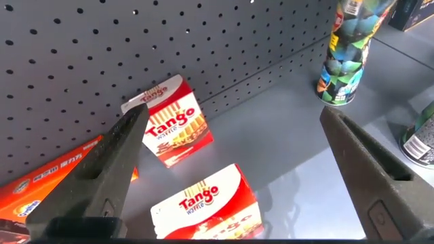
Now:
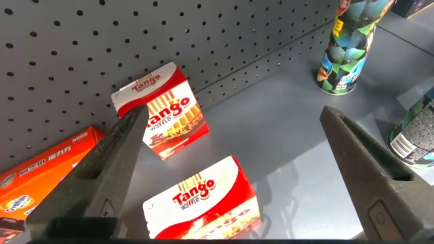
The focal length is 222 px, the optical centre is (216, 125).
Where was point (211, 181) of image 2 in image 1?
[215, 188]
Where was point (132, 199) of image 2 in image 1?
[140, 204]
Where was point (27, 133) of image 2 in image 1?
[41, 141]
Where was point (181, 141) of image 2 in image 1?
[186, 150]
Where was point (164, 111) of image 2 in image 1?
[170, 121]
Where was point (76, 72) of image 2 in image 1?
[89, 85]
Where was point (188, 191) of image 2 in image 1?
[194, 197]
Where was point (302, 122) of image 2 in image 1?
[302, 131]
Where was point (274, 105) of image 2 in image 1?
[276, 115]
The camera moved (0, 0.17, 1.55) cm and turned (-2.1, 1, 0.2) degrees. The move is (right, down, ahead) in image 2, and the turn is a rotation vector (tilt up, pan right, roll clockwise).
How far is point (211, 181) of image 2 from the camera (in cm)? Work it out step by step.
Match in image 1: (215, 188)
Lens distortion: small
With the camera's turn undone = (215, 188) rotated by (2.1, -1, -0.2) degrees = (211, 179)
Disparity in y = 179 - 181 = -2 px, too small to triangulate
Depth ≈ 19.6 cm
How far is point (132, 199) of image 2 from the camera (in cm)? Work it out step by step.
Match in image 1: (140, 204)
Lens distortion: small
With the camera's turn undone = (140, 204) rotated by (2.1, -1, -0.2) degrees = (137, 196)
Disparity in x = 137 - 132 = 5 px, too small to triangulate
Depth ≈ 35.7 cm
